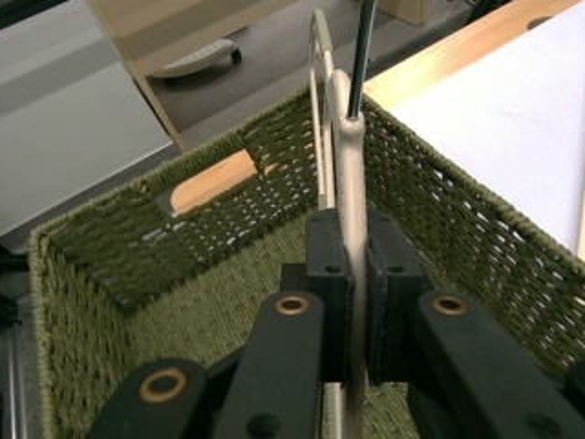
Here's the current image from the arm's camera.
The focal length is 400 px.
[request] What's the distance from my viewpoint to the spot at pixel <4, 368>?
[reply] 1.099 meters
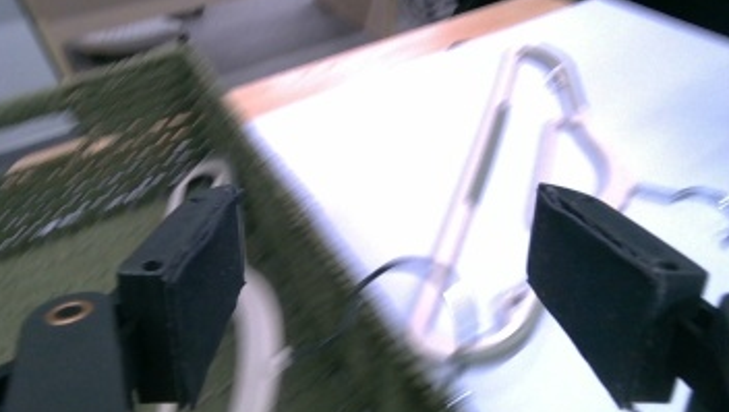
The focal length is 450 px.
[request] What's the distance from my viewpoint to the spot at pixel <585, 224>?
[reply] 0.085 meters
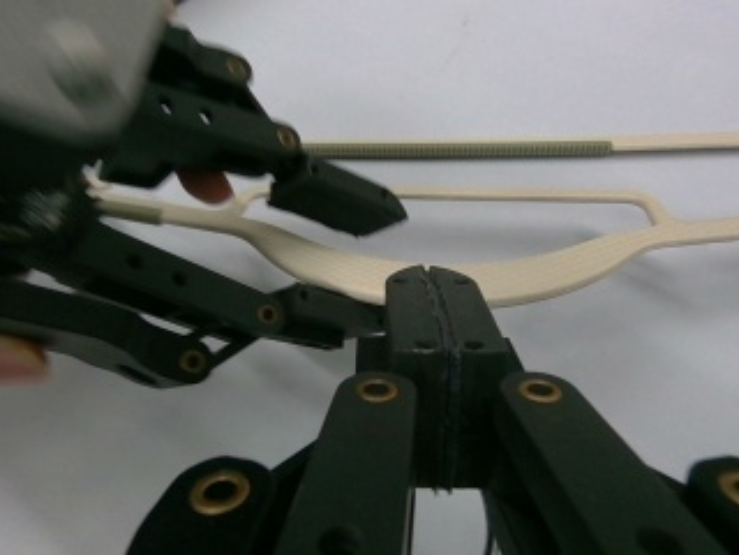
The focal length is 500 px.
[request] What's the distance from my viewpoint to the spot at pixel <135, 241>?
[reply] 0.112 meters
